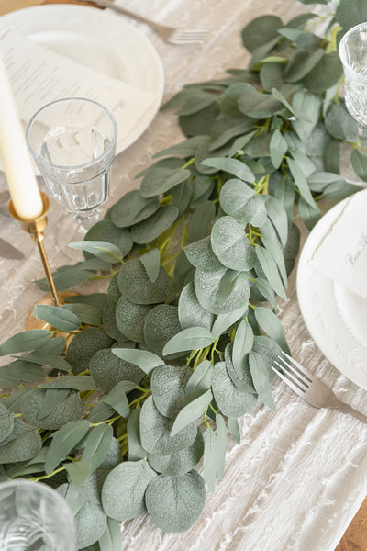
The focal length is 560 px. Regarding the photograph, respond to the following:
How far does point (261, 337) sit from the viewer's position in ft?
1.74

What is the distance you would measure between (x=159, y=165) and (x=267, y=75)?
18 cm

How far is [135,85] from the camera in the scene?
0.77m

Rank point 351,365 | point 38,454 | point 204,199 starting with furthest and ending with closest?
point 204,199
point 351,365
point 38,454

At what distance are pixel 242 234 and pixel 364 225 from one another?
17 cm

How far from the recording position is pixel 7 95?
40 cm

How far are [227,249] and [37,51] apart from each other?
0.48 m

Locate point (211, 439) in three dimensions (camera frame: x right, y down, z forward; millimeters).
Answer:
(23, 136, 466)

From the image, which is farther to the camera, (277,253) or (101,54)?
(101,54)

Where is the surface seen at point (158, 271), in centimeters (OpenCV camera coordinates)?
(-2, 0, 52)

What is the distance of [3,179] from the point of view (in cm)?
71

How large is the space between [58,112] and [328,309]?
0.34 m

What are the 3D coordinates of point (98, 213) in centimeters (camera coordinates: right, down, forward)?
(-9, -7, 62)

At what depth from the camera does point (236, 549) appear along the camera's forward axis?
465 millimetres

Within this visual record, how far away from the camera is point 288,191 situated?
2.07 ft

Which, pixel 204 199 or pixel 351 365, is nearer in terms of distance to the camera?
pixel 351 365

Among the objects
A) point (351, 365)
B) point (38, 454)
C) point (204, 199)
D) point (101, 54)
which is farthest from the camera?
point (101, 54)

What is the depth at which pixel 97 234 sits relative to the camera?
615 millimetres

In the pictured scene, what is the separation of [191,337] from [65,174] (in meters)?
0.20

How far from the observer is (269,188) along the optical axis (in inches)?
25.7

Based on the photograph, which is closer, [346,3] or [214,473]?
[214,473]

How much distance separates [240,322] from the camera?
1.68ft

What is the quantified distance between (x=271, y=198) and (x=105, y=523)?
340mm
